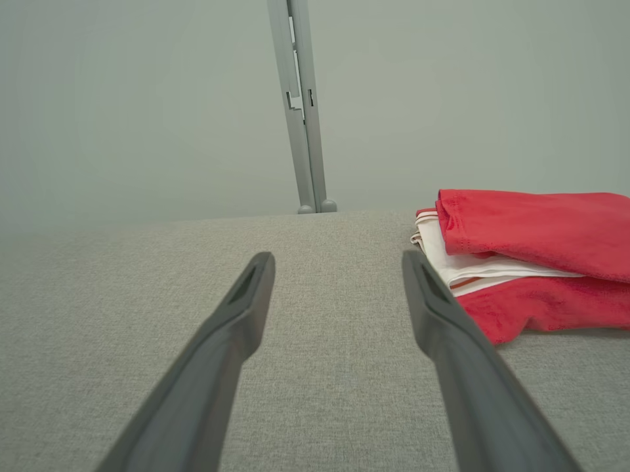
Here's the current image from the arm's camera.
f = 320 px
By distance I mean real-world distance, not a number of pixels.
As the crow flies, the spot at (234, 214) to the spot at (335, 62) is 0.417 m.
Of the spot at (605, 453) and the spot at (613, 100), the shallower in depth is the spot at (605, 453).
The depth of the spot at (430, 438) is 0.189 m.
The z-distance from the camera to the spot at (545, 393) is 0.201 m.
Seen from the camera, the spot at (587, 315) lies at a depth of 0.226 m.
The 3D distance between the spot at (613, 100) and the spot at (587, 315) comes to 0.696 m.
